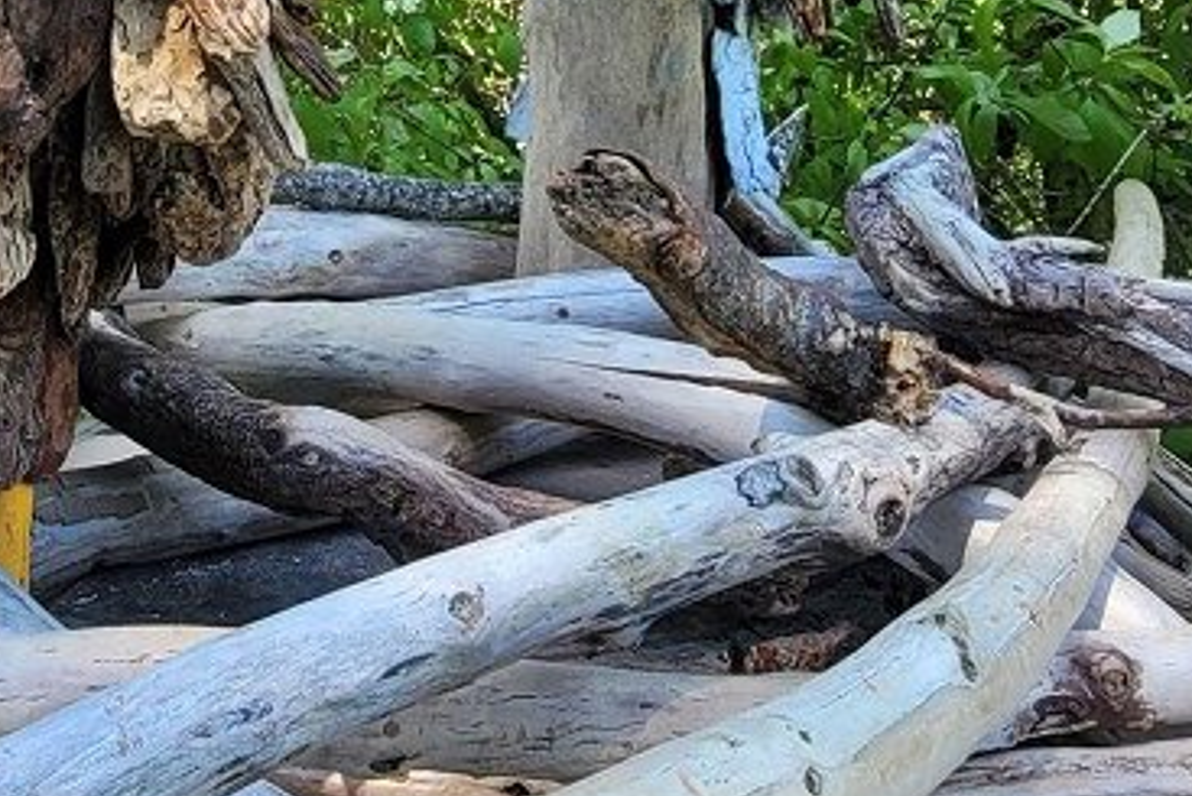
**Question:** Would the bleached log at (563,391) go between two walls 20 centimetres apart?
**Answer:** yes

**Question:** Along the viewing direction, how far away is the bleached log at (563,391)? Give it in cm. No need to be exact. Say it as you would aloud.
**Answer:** one hundred eighty-nine centimetres

